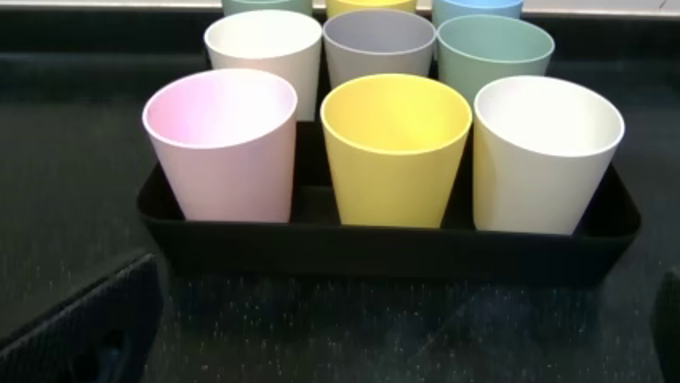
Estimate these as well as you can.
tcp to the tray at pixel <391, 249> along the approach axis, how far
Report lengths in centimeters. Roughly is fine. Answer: 14 centimeters.
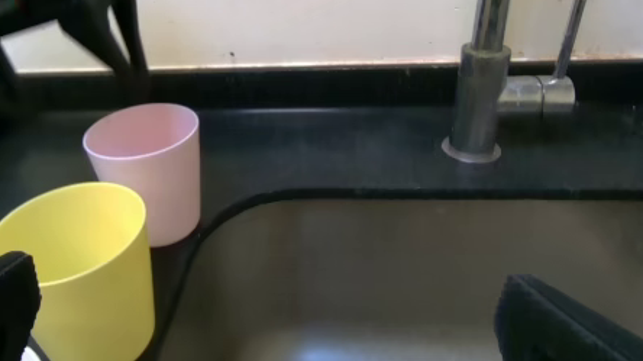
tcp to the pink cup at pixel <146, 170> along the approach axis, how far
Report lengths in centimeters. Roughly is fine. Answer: 17 centimeters.
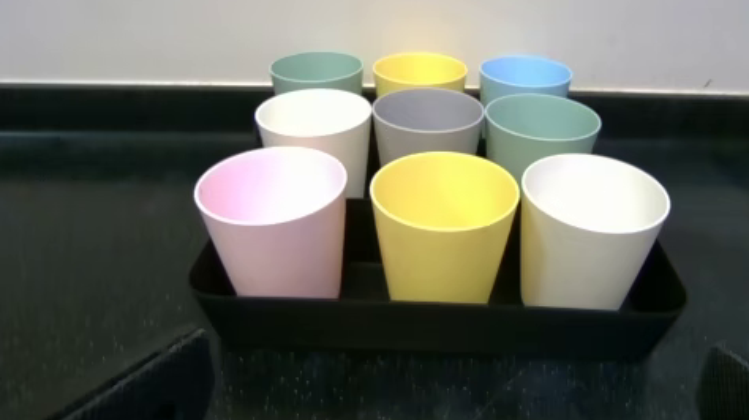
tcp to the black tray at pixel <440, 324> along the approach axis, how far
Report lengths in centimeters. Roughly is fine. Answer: 14 centimeters.
